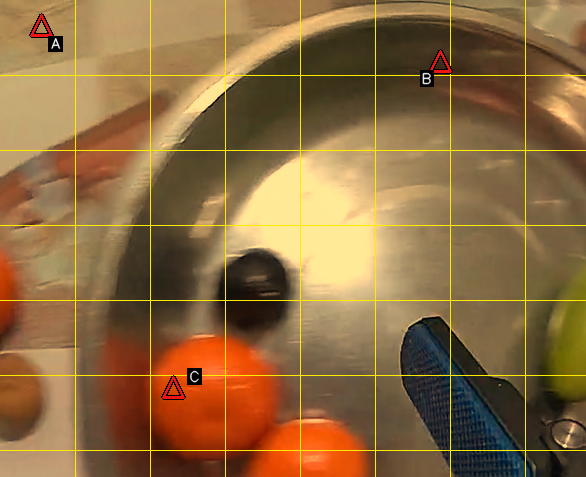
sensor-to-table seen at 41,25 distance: 21.3 cm
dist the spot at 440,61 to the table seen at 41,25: 17.9 cm
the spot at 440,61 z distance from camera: 19.4 cm
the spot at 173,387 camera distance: 15.0 cm
